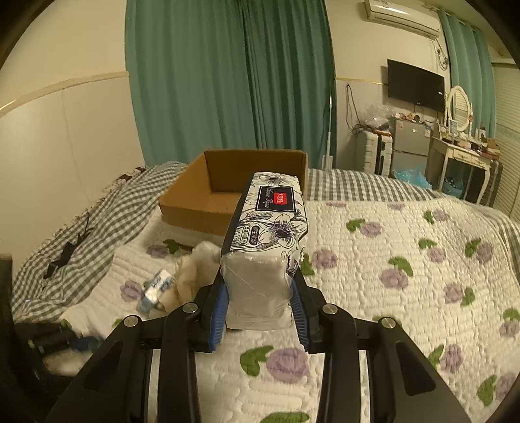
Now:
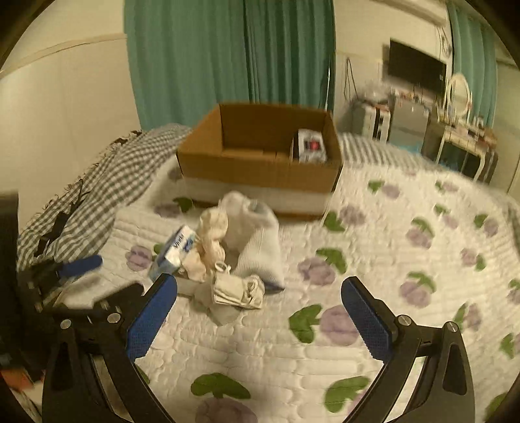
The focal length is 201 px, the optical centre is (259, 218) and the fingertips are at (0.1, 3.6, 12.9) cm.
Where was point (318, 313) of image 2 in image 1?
[267, 352]
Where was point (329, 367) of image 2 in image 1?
[269, 399]
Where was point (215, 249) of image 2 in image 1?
[185, 291]
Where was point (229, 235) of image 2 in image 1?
[200, 279]
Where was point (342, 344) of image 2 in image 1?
[284, 381]
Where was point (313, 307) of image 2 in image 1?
[266, 347]
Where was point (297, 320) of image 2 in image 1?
[248, 356]
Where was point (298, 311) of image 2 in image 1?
[250, 349]
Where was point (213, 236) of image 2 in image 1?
[184, 280]
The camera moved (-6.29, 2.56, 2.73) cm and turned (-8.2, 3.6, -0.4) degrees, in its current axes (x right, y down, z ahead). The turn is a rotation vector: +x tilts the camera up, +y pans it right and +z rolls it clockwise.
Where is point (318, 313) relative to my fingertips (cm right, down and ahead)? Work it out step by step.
In image 1: (267, 352)
Lens distortion: too large to triangulate
Estimated depth: about 18.0 cm
Right of the camera: about 5.9 cm
Down from the camera: about 9.6 cm
Offset = (right, down, depth) - fingertips = (5.9, 9.6, 18.0) - (0.1, 3.6, 12.9) = (5.8, 6.0, 5.1) cm
Would the fingertips close on that exact spot? no
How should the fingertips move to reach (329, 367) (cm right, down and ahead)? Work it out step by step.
In image 1: (269, 399)
Lens distortion: too large to triangulate
Estimated depth: about 13.6 cm
Right of the camera: about 6.4 cm
Down from the camera: about 13.5 cm
Offset = (right, down, depth) - fingertips = (6.4, 13.5, 13.6) - (0.1, 3.6, 12.9) = (6.3, 9.9, 0.7) cm
Would the fingertips close on that exact spot? no
